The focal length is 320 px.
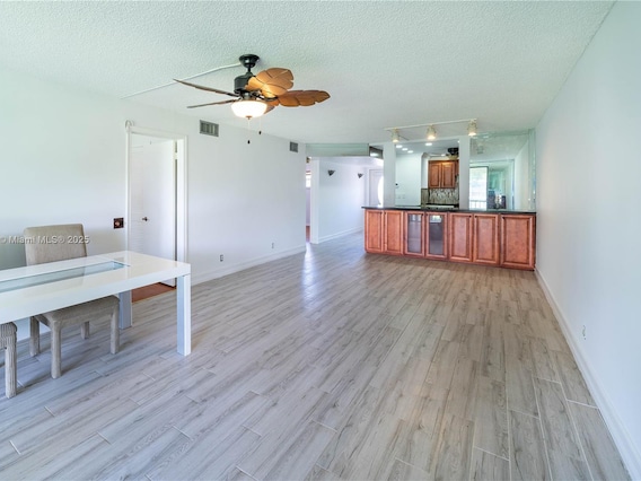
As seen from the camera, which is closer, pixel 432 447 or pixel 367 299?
pixel 432 447

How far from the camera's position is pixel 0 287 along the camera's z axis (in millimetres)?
2005

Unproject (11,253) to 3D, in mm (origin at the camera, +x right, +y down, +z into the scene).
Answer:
(-2901, 121, 2908)

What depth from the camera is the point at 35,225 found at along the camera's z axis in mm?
3046

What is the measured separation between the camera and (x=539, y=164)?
5033mm

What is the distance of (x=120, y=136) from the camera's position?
3677 mm

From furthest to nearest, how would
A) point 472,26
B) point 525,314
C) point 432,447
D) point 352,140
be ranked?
point 352,140, point 525,314, point 472,26, point 432,447

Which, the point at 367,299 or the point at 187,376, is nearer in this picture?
the point at 187,376

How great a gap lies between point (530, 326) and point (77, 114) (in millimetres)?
5109

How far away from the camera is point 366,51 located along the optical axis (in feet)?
8.45

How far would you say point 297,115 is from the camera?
4.61 metres

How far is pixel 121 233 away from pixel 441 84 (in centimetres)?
396

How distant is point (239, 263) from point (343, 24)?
4158 mm

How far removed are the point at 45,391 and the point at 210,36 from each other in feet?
8.88

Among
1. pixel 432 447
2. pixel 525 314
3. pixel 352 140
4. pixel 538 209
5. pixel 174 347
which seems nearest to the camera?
pixel 432 447

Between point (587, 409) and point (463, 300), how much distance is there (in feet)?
6.82

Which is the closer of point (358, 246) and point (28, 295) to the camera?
point (28, 295)

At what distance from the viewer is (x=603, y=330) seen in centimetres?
215

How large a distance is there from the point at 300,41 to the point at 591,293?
278 cm

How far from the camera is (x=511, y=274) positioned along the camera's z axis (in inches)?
213

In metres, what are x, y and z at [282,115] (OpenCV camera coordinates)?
(-0.55, -1.78, 4.61)

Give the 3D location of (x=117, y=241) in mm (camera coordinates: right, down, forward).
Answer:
(-2438, 6, 3781)

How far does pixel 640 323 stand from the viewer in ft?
5.35
